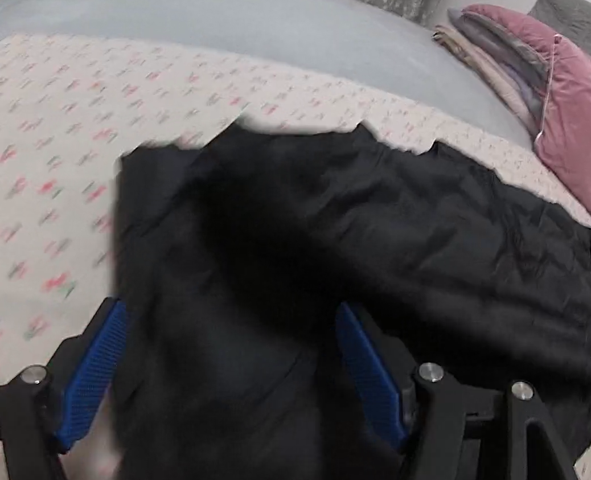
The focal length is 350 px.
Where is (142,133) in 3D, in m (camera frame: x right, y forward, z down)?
(-0.137, 0.284, -0.097)

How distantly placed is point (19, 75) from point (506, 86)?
127.7cm

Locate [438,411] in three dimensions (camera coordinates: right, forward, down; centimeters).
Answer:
(3.5, 7.1, 4.0)

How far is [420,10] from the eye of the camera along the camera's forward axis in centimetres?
177.4

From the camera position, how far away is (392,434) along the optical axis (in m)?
0.073

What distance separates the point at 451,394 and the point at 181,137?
294mm

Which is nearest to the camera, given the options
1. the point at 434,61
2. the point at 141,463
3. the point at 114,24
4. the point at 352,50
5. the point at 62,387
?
the point at 62,387

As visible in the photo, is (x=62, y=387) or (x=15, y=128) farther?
(x=15, y=128)

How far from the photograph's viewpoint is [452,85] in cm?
79.5

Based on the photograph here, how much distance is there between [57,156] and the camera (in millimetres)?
238

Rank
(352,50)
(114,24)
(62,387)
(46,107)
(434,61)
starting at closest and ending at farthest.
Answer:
(62,387)
(46,107)
(114,24)
(352,50)
(434,61)

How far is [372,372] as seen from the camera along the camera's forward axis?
0.093 metres

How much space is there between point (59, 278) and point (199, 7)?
615mm

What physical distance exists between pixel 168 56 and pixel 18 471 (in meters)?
0.458

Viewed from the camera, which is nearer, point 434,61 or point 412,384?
point 412,384

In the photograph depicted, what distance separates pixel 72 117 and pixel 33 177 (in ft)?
0.282

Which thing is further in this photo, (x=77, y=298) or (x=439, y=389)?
(x=77, y=298)

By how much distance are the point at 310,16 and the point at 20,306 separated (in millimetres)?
835

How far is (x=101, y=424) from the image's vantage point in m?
0.134

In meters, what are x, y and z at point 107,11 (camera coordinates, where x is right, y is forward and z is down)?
(-0.309, 0.444, -0.399)

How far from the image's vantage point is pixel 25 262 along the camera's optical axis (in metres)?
0.180

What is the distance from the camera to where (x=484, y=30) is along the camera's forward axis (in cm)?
99.2

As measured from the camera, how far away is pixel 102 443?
0.129m
